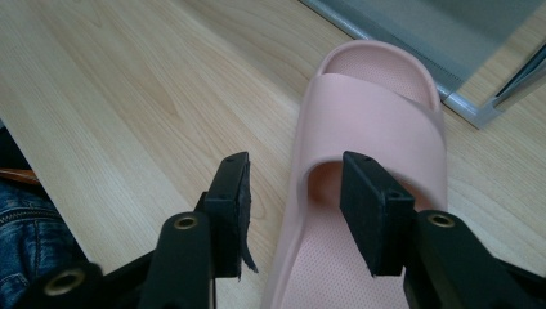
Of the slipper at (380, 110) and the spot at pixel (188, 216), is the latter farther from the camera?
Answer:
No.
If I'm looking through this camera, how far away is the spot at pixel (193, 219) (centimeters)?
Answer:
7.0 cm.
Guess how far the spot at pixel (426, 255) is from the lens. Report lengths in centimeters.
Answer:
Around 6.2 cm.
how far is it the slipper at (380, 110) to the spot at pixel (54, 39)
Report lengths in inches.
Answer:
About 12.9 in, straight-line.
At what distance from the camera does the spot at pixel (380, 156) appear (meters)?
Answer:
0.134 m from the camera.
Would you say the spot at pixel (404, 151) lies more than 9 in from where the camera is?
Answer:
No.
